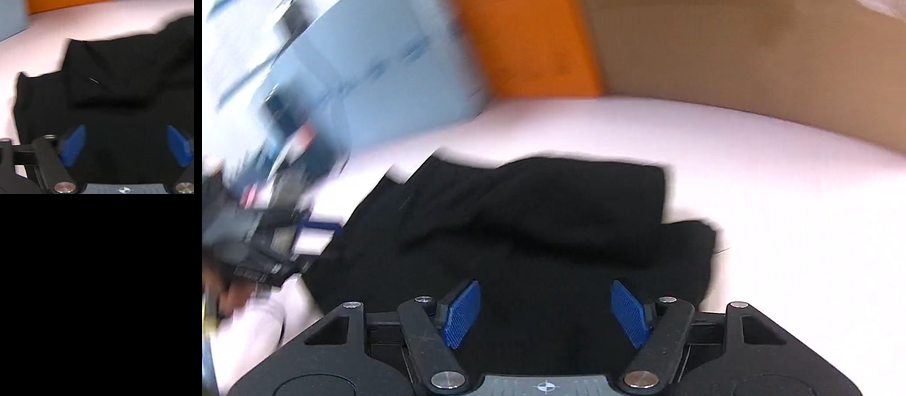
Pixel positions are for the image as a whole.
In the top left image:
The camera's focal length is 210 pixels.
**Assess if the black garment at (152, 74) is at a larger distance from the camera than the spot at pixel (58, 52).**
No

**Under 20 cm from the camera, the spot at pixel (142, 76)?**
No

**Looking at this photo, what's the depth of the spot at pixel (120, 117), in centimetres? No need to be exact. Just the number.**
24

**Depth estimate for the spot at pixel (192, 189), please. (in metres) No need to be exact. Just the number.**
0.06

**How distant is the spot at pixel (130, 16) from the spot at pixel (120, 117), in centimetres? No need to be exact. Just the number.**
28

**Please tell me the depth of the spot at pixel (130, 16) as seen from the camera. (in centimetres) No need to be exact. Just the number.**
42

